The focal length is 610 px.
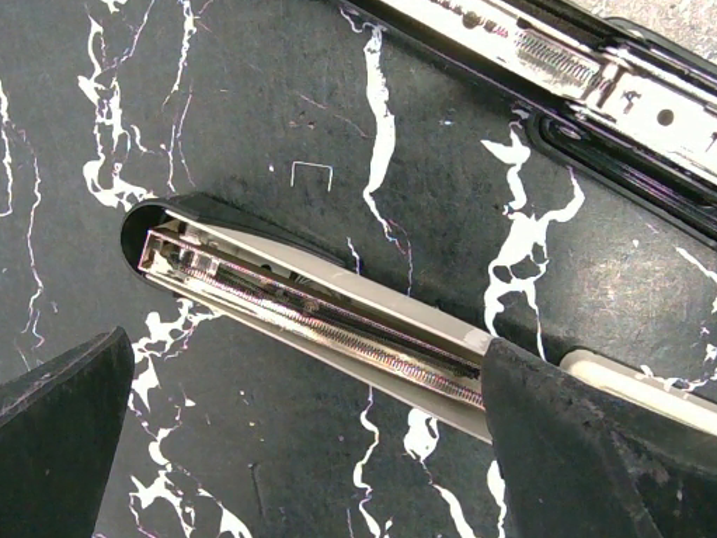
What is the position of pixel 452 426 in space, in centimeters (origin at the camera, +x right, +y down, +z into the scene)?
(2.9, 4.8, 18.9)

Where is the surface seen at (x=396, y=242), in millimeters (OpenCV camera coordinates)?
(11, -8, 190)

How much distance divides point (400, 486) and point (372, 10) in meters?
0.153

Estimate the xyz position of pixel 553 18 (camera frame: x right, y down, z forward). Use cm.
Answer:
(4.5, -5.8, 14.5)

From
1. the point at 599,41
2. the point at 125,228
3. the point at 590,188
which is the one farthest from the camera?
the point at 125,228

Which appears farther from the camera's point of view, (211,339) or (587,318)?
(211,339)

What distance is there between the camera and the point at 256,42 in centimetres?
18.1

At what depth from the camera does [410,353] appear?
18.0cm

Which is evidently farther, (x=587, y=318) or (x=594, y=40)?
(x=587, y=318)

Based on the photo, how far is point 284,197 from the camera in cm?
19.3

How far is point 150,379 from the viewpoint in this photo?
0.726 ft

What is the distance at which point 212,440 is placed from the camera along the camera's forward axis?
22.3cm

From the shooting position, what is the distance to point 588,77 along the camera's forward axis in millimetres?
145

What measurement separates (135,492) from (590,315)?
18.3 cm

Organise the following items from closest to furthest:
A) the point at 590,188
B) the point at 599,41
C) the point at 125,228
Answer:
the point at 599,41, the point at 590,188, the point at 125,228

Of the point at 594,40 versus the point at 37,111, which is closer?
the point at 594,40

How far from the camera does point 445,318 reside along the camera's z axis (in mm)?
188

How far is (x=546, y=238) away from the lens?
18.1 centimetres

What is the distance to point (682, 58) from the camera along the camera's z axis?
162 millimetres

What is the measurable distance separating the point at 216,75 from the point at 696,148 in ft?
0.434

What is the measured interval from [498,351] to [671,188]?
68 mm

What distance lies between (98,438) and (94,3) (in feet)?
0.458

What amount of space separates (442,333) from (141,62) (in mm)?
127
